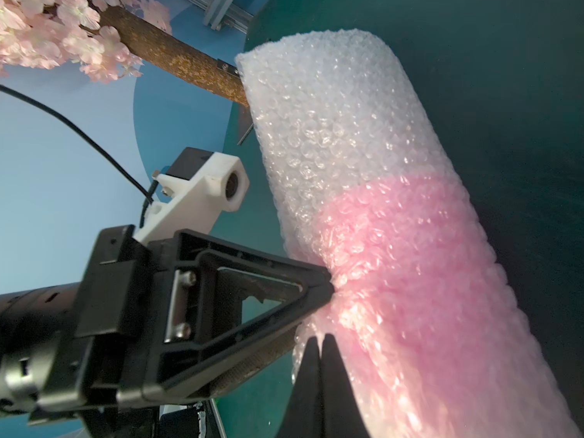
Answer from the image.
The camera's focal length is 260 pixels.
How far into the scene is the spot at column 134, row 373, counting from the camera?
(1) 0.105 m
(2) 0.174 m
1
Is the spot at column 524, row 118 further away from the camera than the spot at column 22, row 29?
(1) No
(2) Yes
1
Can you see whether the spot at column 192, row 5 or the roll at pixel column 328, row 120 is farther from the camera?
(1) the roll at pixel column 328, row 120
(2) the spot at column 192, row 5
2
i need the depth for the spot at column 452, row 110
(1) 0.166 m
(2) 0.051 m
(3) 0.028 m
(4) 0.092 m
1
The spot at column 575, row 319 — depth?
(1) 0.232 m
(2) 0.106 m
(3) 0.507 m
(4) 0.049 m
2
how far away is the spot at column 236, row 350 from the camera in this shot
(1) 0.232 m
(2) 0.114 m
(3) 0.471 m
2
